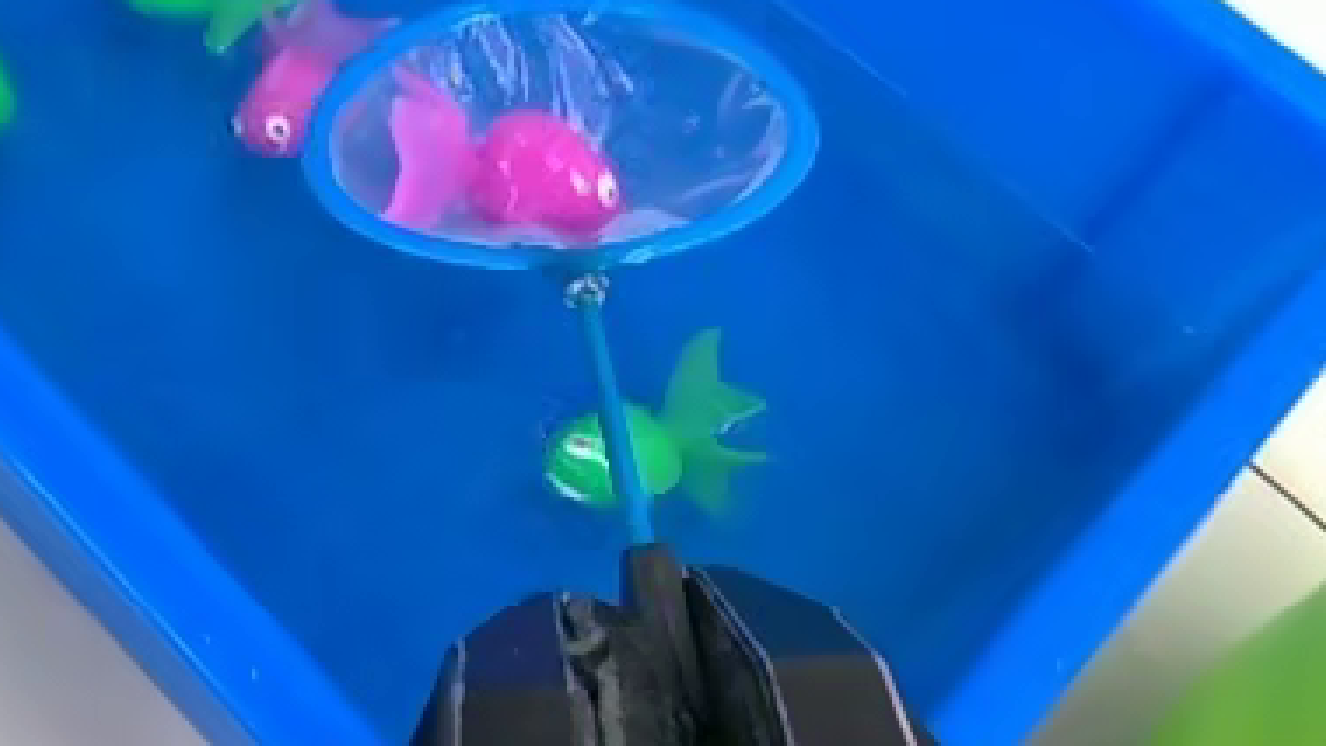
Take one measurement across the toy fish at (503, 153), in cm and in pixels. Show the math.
True size ≈ 3.1 cm
Endpoints: (398, 147), (611, 161)
Apparent size = √((611 − 398)² + (161 − 147)²) = 213 px
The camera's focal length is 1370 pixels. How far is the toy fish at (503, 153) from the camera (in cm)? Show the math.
Distance from the camera = focal length × true size / apparent size = 1370 × 3.1 / 213 = 19.9 cm
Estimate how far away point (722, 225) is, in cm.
19.4
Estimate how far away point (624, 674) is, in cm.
7.8
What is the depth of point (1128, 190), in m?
0.254
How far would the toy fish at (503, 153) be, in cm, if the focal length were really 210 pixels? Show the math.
Distance from the camera = focal length × true size / apparent size = 210 × 3.1 / 213 = 3.1 cm
